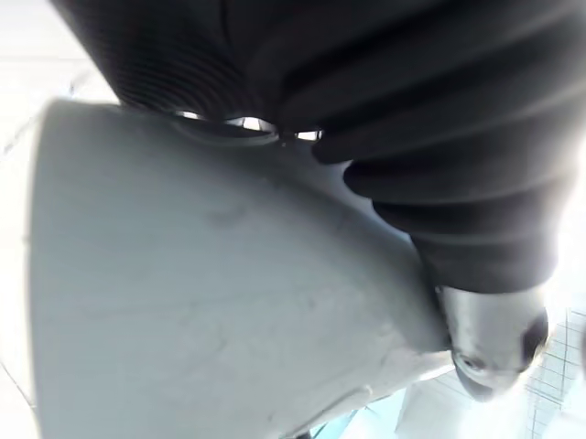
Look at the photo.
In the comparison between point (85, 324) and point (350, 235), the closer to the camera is point (85, 324).
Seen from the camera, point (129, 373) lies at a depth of 6 cm.
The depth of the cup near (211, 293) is 6 cm.
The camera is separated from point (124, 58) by 7 cm.
